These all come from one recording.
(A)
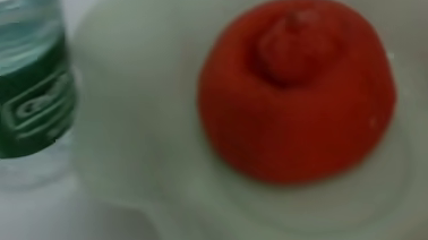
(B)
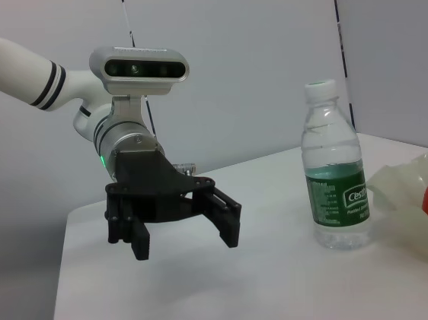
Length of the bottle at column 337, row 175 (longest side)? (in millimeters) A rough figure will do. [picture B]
176mm.

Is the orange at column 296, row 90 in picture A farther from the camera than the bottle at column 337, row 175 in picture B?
No.

